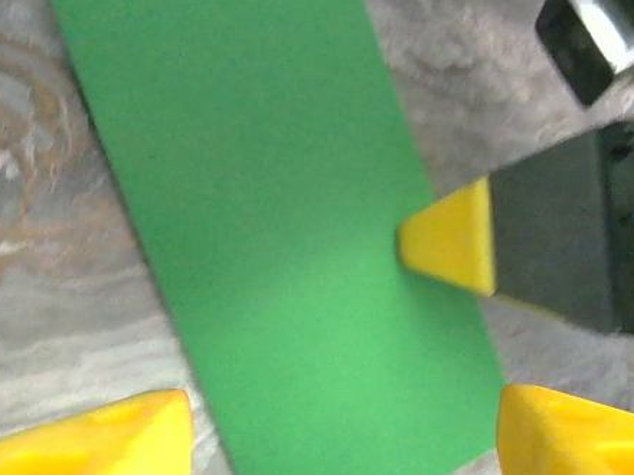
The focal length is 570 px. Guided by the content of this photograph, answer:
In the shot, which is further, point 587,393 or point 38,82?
point 587,393

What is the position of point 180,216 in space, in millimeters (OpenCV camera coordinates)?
(-41, -6, 174)

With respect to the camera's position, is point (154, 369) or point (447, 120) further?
point (447, 120)

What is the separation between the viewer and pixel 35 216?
0.530 ft

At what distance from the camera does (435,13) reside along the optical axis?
25.4 centimetres

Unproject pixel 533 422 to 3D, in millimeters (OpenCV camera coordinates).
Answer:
(30, 25, 78)

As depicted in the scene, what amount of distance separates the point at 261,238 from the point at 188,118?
0.142ft

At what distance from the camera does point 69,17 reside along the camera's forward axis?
0.539ft

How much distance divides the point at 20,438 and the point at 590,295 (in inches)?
5.61

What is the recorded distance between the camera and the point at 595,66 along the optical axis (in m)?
0.194

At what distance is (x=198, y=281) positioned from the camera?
17.4 cm

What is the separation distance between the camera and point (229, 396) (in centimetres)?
17.6

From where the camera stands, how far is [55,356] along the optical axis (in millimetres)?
161

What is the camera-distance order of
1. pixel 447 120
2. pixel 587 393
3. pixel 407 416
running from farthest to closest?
pixel 587 393 > pixel 447 120 > pixel 407 416

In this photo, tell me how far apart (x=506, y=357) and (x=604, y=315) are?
0.328 ft

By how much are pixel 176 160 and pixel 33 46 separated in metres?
0.053

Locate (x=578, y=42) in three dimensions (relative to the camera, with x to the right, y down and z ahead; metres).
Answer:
(0.095, -0.071, 0.197)

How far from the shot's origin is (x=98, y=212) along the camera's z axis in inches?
6.71

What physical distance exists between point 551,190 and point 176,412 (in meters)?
0.123

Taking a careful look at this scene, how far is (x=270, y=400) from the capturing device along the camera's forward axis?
0.179 m

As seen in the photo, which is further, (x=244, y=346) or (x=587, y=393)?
(x=587, y=393)

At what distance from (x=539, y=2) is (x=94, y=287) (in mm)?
267

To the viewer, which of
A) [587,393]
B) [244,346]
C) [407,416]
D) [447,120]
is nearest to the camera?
[244,346]
